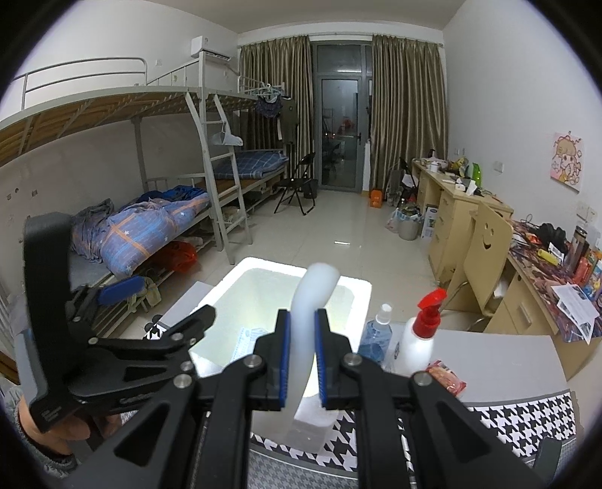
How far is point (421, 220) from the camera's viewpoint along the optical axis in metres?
2.19

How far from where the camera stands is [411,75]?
2312 millimetres

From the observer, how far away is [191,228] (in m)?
2.24

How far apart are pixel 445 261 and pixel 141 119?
318.9cm

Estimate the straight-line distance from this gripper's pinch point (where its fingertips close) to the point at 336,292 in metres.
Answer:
0.15

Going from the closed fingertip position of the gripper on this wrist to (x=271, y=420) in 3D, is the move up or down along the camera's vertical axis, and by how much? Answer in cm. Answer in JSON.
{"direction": "down", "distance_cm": 4.5}

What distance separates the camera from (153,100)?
1.24 meters

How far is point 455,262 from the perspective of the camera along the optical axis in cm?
150.3

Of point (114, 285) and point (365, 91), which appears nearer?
point (114, 285)

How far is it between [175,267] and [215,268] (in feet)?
1.18

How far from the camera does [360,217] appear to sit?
278.1cm

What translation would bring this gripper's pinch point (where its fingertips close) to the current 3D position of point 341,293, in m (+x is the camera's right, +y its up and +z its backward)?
(0.046, -0.008, -0.138)

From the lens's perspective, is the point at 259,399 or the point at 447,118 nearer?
the point at 259,399

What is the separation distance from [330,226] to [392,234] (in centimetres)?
70.5

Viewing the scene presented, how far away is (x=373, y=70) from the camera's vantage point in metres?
2.46

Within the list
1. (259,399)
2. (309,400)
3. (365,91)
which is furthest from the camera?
(365,91)

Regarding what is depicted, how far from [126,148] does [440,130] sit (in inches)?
158.32

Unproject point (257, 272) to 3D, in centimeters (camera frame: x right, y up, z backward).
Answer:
(-5.6, -2.1, -29.5)

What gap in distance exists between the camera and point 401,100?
257.1cm

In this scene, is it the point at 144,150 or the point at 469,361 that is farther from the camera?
the point at 144,150

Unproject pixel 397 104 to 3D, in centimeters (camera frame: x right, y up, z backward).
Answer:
(141.0, 222.9, -262.1)

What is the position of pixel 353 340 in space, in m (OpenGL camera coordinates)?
(0.047, -0.075, -0.194)

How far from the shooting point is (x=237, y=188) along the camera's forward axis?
192.0cm

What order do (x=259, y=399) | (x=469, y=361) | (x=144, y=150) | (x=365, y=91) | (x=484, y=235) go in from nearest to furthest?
1. (x=259, y=399)
2. (x=469, y=361)
3. (x=484, y=235)
4. (x=144, y=150)
5. (x=365, y=91)

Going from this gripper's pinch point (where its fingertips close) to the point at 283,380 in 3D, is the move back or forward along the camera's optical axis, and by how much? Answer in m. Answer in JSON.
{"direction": "back", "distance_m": 0.057}

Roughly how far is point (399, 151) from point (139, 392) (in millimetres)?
3663

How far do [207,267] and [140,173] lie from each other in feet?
4.34
